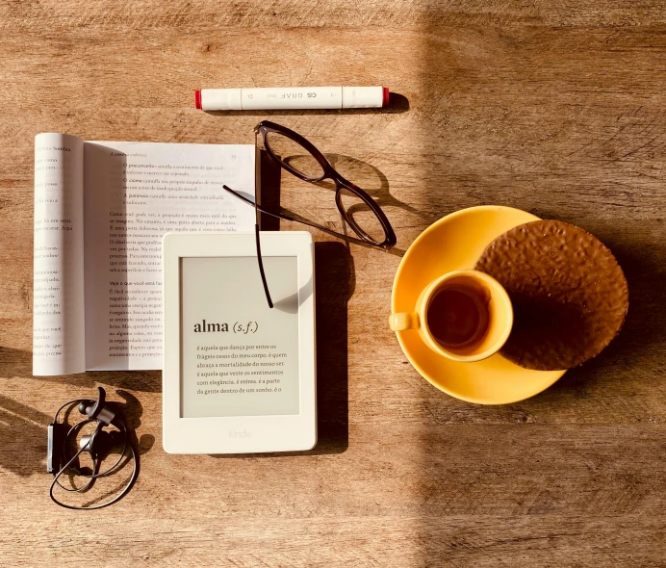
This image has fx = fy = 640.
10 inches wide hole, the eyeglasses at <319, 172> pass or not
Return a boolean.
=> True
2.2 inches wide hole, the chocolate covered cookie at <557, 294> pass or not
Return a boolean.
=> False
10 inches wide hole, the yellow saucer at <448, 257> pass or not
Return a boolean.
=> True
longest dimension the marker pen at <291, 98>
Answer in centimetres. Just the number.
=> 14.6
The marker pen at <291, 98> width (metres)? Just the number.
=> 0.016
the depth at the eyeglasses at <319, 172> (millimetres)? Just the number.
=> 496
